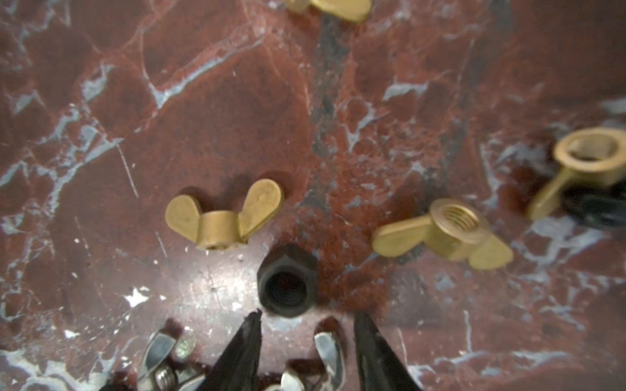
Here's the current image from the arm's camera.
Measured from the fingertips, the lone nut near <287, 281> is 2 cm away.
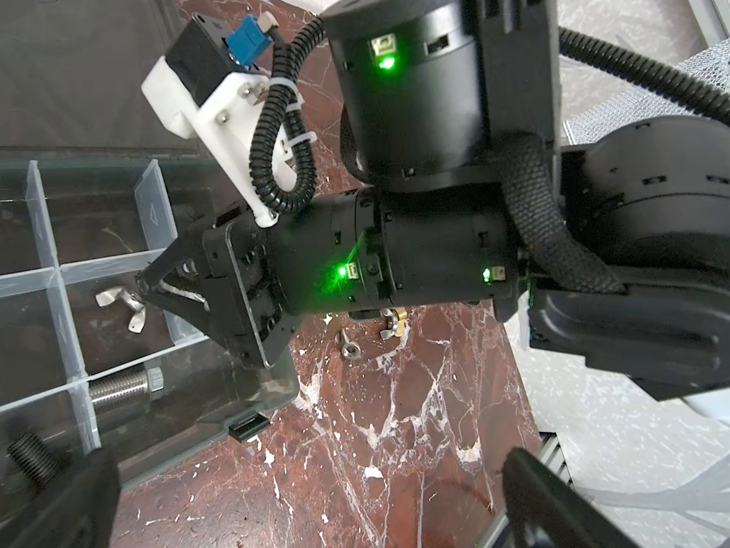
Measured from the fingertips, the silver wing nut near <137, 317> is 23 cm away.
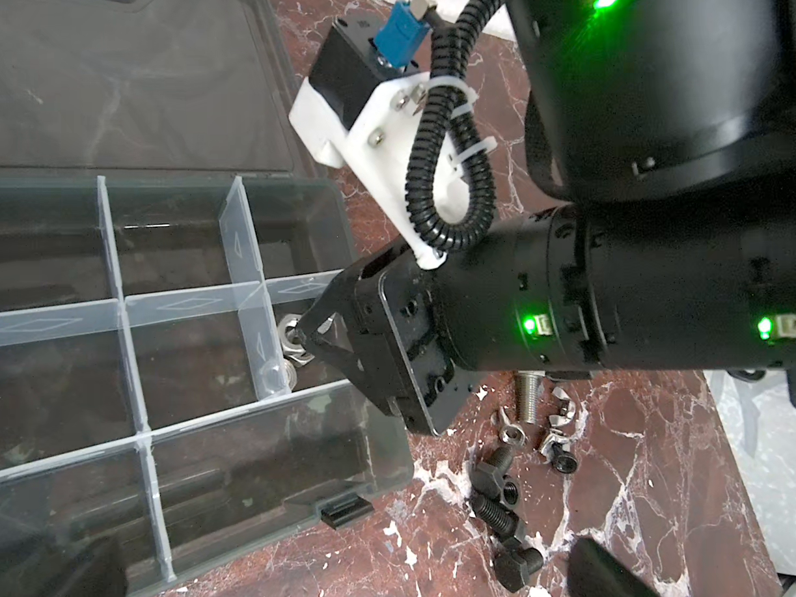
Measured from the fingertips, the organizer case near <381, 448> is 22 cm away.
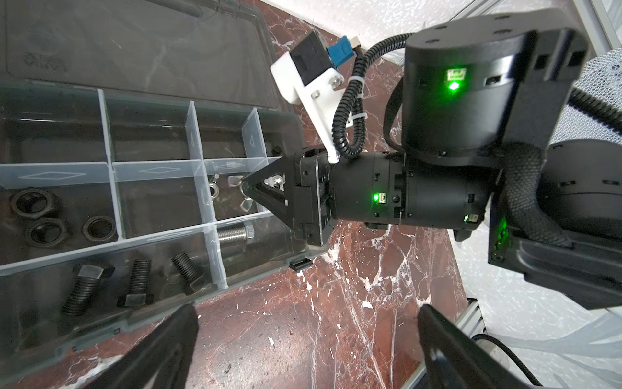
Measured from the fingertips, the silver bolt near <235, 232> is 20 cm away.
